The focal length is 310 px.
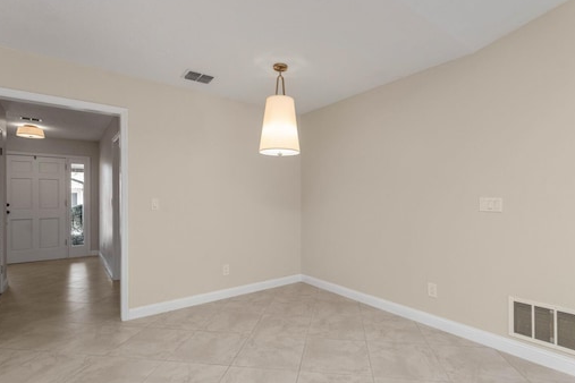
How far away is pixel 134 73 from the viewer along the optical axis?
3216 mm

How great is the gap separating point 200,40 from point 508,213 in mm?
2788

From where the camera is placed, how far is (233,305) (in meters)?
3.58

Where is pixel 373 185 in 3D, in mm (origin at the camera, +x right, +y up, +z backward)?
(984, 67, -3496)

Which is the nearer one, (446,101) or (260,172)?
(446,101)

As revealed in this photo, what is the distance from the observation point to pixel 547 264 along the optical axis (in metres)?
2.14

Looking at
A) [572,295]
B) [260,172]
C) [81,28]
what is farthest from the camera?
[260,172]

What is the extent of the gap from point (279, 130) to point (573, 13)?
2.18 metres

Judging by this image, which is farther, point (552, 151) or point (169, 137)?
point (169, 137)

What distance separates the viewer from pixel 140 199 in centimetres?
331

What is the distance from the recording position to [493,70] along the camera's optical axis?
247 cm

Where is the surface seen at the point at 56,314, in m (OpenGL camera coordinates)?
(-2.45, -1.31, -3.39)

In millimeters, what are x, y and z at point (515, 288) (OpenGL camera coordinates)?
(1764, -751, -2307)

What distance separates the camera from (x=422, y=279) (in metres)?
2.98

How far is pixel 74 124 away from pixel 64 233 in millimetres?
2659

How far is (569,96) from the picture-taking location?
204cm

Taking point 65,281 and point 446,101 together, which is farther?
point 65,281

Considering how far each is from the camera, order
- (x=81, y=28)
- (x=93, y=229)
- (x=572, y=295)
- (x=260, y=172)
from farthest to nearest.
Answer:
(x=93, y=229) → (x=260, y=172) → (x=81, y=28) → (x=572, y=295)

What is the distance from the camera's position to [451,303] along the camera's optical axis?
2.72 m

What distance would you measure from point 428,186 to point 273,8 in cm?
203

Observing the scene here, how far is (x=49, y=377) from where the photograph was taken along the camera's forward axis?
2.15 meters

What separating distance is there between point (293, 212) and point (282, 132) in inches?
80.7

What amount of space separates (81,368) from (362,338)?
2.16 m
